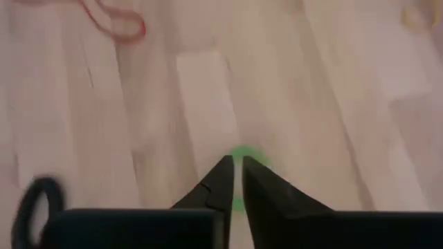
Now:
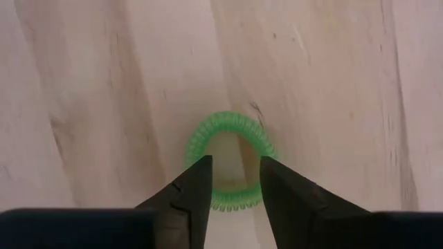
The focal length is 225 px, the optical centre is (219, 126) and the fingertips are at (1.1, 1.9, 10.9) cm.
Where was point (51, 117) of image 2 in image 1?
[132, 149]
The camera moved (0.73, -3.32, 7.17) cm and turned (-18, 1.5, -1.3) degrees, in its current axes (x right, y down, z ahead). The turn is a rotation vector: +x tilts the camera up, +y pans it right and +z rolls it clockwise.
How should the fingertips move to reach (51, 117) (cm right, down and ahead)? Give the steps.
Same point in image 1: (132, 149)
Lens distortion: small
With the camera's turn undone = (132, 149) rotated by (18, -1.5, 1.3) degrees = (124, 75)
Shift in x = 124 - 51 = 73 px
Pixels from centre = 124 - 219 = -95 px
Depth = (focal length * move right - pixels from centre * move ahead) / shift = (225 * 0.73 - (-95) * 7.17) / 73 = (164.25 - (-681.15)) / 73 = 845.4 / 73 = 11.6 cm
Right of the camera: about -8.8 cm
Down from the camera: about -0.4 cm
Offset = (right, down, depth) - fingertips = (-8.8, -0.4, 11.6) - (1.1, 1.9, 10.9) = (-9.9, -2.3, 0.7) cm
Between the fingers? no
